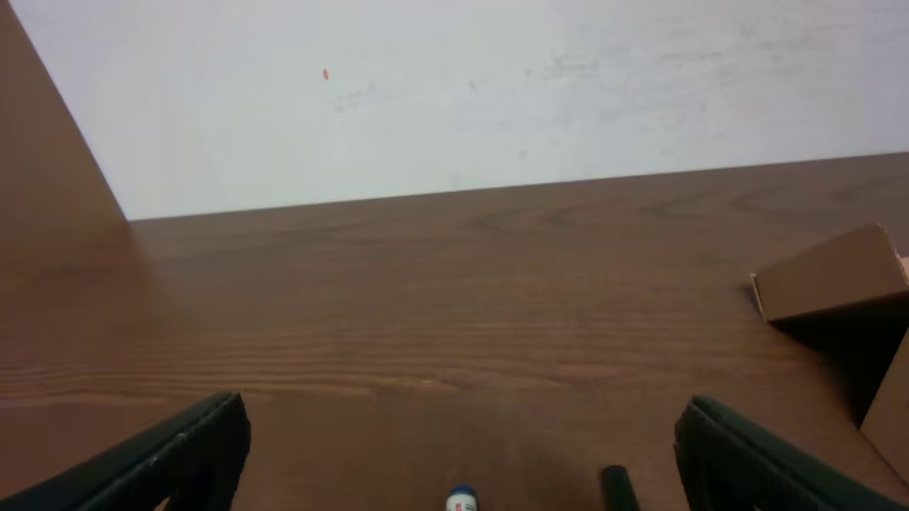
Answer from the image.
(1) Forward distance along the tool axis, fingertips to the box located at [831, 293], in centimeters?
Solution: ~16.0 cm.
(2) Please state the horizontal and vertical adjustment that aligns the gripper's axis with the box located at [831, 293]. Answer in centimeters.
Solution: Right 21.9 cm / down 6.5 cm.
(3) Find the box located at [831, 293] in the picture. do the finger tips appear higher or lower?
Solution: Lower.
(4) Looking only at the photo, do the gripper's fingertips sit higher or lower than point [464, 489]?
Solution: Higher.
